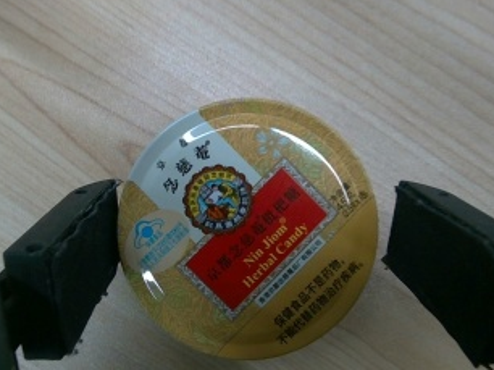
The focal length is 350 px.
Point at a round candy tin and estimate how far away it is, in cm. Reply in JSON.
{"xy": [249, 204], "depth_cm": 9.1}
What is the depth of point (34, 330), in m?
0.063
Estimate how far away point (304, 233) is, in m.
0.091
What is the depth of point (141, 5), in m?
0.113
